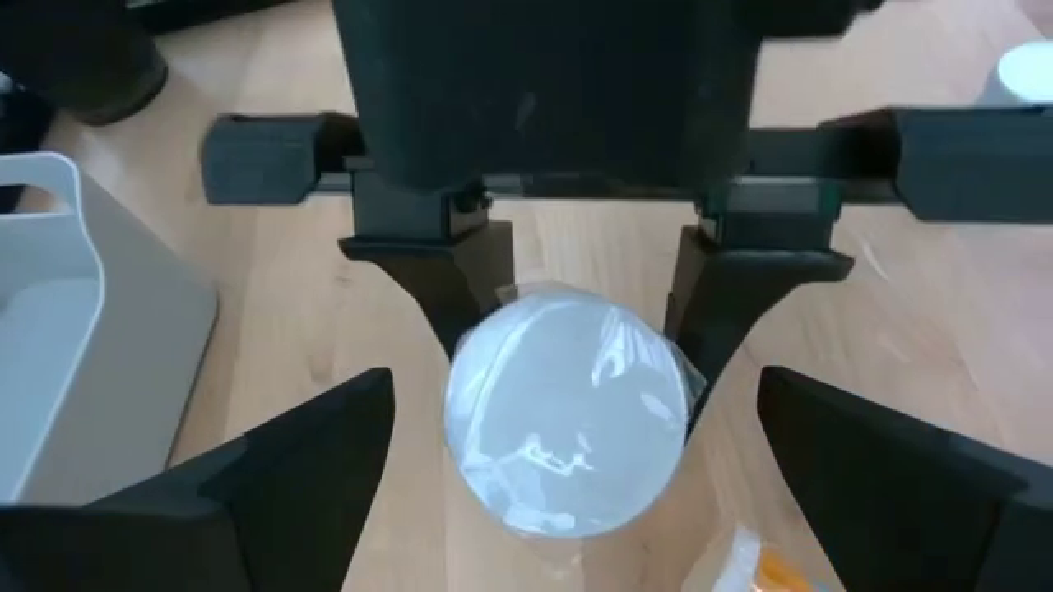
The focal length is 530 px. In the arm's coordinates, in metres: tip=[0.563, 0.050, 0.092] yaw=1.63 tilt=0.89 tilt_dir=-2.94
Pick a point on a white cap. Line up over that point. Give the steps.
White cap: pixel (568, 388)
Where the gripper would land: (580, 393)
Gap right in the picture ~ 0.000 m
Gap up in the picture ~ -0.003 m
Picture right, in the arm's axes = (cos(yaw), sin(yaw)) = (cos(1.63), sin(1.63)) = (-0.059, 0.998)
Picture up, in the arm's axes = (-sin(yaw), cos(yaw)) = (-0.998, -0.059)
Move = gap right * picture right + gap up * picture up = 0.000 * (-0.059, 0.998) + (-0.003) * (-0.998, -0.059) = (0.003, 0.000) m
Goal = tip + move = (0.563, 0.050) + (0.003, 0.000) = (0.566, 0.050) m
Length of the move = sqrt(0.003**2 + 0.000**2) = 0.003 m
Lined up already (within 0.02 m)? 0.003 < 0.02, so yes
